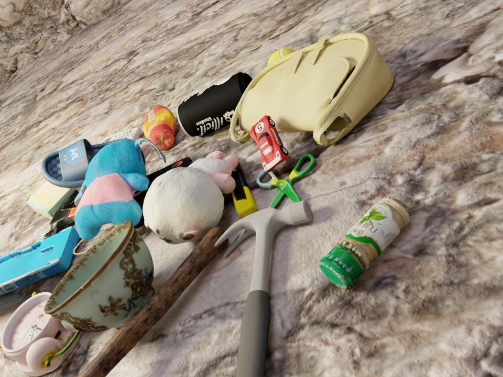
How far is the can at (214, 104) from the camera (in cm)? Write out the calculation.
Edge pixels: (177, 117), (251, 79)
Real size parallel to the image plane ~ 15.7 cm
Apparent size = sqrt((251 - 177)**2 + (117 - 79)**2) = 83 px
Focal length ~ 480 px
Depth = focal length * real size / apparent size = 480 * 15.7 / 83 = 90.8 cm
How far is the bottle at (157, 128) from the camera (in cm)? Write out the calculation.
Edge pixels: (160, 105), (160, 150)
Real size parallel to the image plane ~ 9.6 cm
Apparent size = 150 - 105 = 45 px
Depth = focal length * real size / apparent size = 480 * 9.6 / 45 = 102.4 cm
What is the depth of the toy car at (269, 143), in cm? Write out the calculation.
Edge pixels: (258, 121), (277, 165)
Real size parallel to the image plane ~ 7.1 cm
Apparent size = sqrt((277 - 258)**2 + (165 - 121)**2) = 48 px
Depth = focal length * real size / apparent size = 480 * 7.1 / 48 = 71.0 cm
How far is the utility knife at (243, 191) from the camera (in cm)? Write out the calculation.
Edge pixels: (233, 169), (250, 214)
Real size parallel to the image plane ~ 7.4 cm
Apparent size = sqrt((250 - 233)**2 + (214 - 169)**2) = 48 px
Depth = focal length * real size / apparent size = 480 * 7.4 / 48 = 74.0 cm
